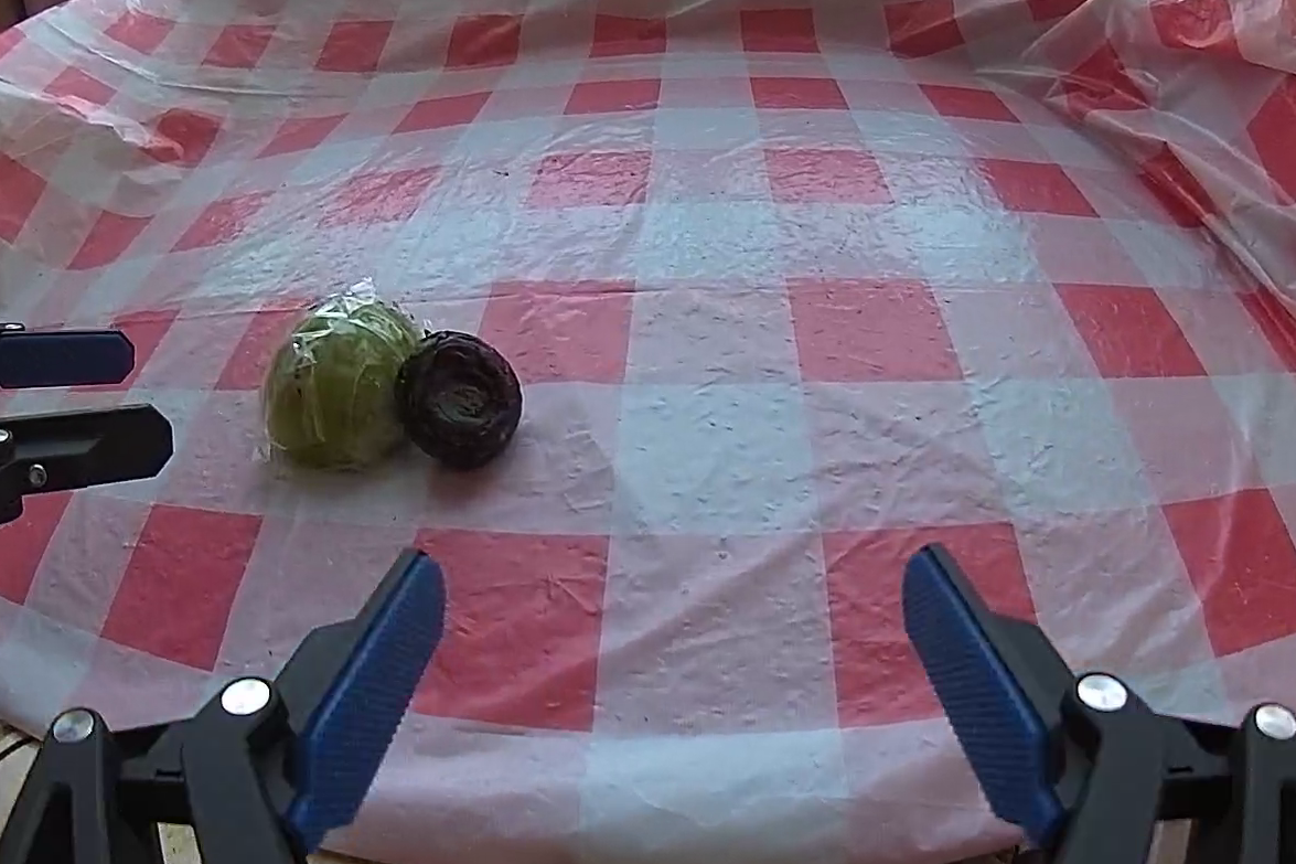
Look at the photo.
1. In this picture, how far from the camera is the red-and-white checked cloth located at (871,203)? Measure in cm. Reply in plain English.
The distance between the lens and the red-and-white checked cloth located at (871,203) is 29.3 centimetres.
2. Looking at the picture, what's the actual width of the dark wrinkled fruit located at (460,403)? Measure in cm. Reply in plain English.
Side to side, the width of the dark wrinkled fruit located at (460,403) is about 3.8 centimetres.
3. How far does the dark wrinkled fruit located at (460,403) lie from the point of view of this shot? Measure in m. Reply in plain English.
The dark wrinkled fruit located at (460,403) is at a depth of 0.190 metres.
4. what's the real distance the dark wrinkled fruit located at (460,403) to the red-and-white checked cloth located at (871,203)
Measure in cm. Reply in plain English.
Measured point to point, the dark wrinkled fruit located at (460,403) and the red-and-white checked cloth located at (871,203) are 20.3 centimetres apart.
